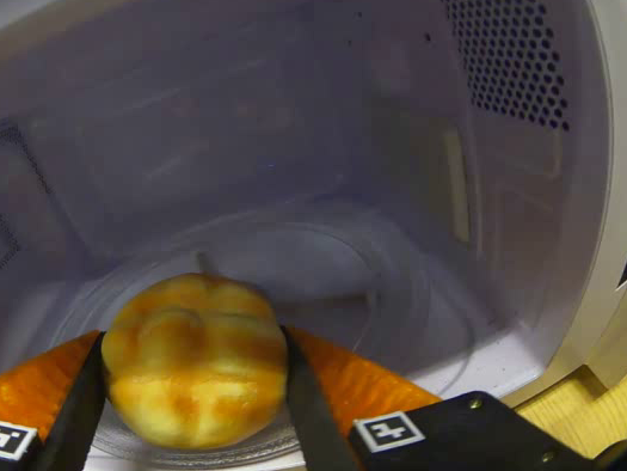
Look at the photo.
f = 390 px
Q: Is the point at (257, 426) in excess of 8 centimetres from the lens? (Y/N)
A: Y
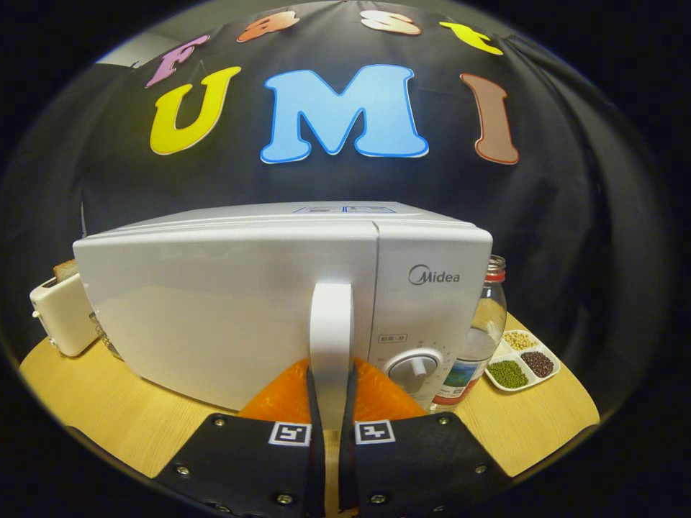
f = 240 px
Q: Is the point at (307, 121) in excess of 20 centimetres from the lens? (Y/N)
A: Y
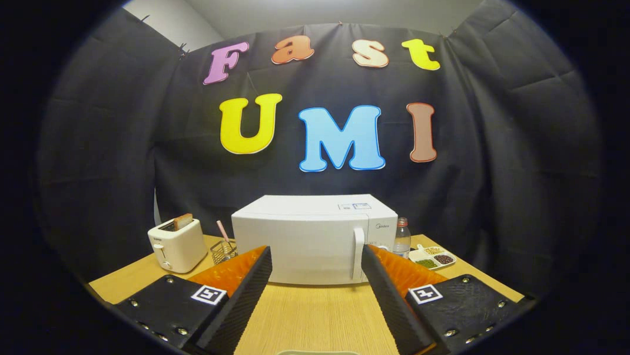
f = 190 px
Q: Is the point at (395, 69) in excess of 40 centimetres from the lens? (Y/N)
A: Y
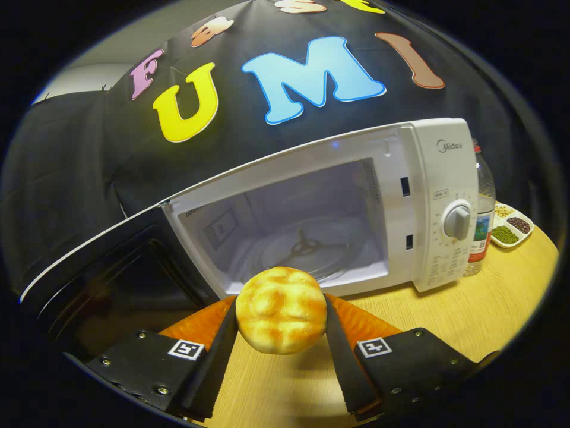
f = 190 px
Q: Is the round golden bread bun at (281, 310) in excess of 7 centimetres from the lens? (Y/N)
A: Y
